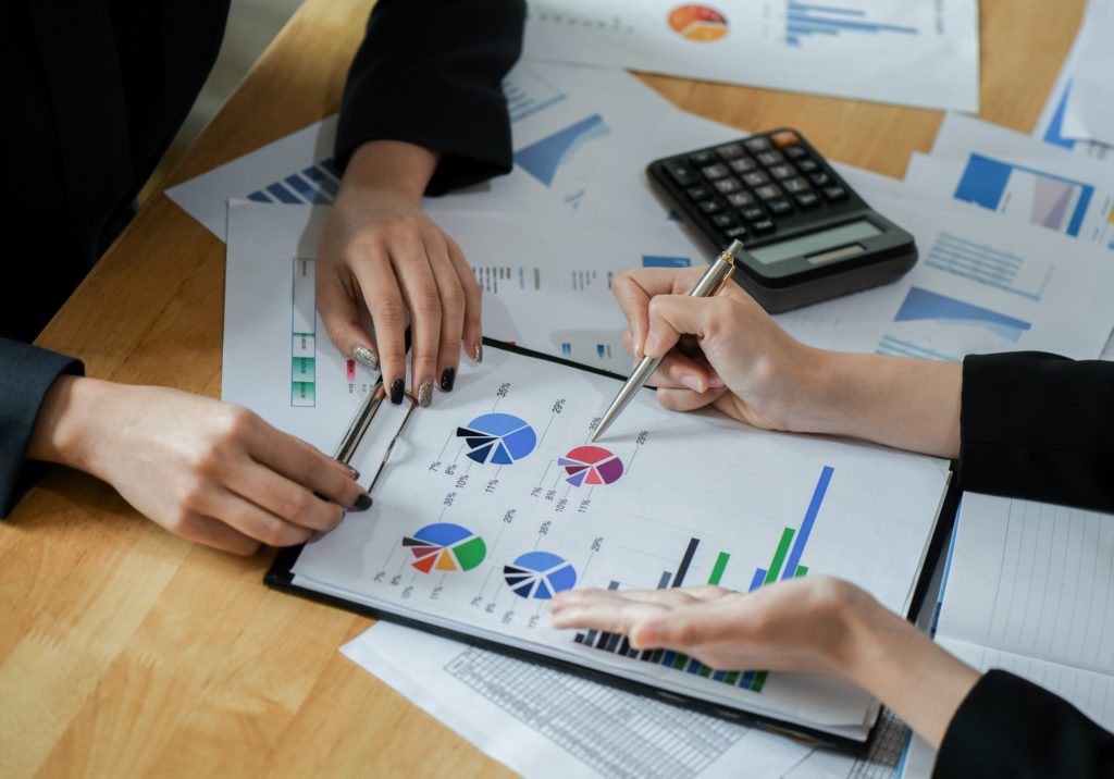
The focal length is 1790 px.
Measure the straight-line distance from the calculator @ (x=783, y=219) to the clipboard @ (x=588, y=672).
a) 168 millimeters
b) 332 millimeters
b
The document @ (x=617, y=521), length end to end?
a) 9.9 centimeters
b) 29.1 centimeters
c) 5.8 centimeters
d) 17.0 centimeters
b
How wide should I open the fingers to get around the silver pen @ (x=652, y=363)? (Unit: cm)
0.8 centimeters
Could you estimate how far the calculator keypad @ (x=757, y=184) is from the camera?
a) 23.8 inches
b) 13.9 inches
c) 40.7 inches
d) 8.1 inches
c
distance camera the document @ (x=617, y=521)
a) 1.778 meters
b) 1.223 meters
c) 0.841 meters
c
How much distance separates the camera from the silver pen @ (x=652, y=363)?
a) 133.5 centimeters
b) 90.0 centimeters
b
